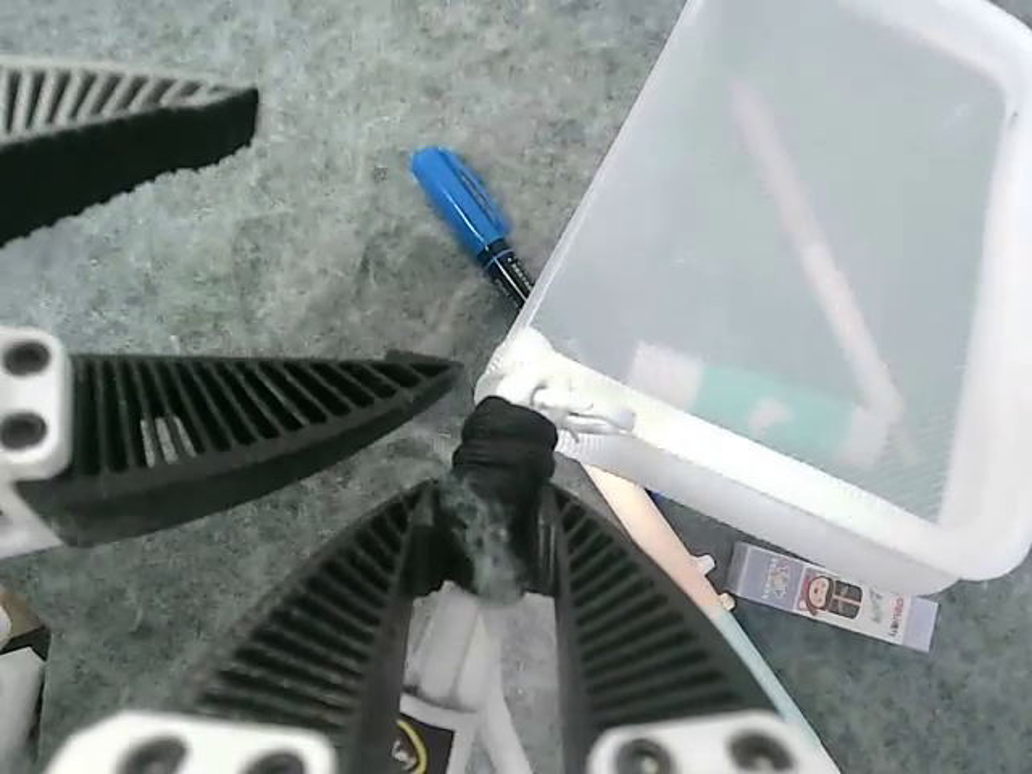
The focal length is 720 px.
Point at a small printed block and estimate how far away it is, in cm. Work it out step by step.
Location: (824, 595)
Edges: (729, 566), (932, 627)
Apparent size = √((932 − 729)² + (627 − 566)²) = 212 px
Actual size ≈ 6.5 cm
Distance = focal length × actual size ÷ apparent size = 720 × 6.5 ÷ 212 = 22.1 cm
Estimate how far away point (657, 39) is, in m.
0.267
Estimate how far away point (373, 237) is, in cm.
25.3
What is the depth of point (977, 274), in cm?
25.1
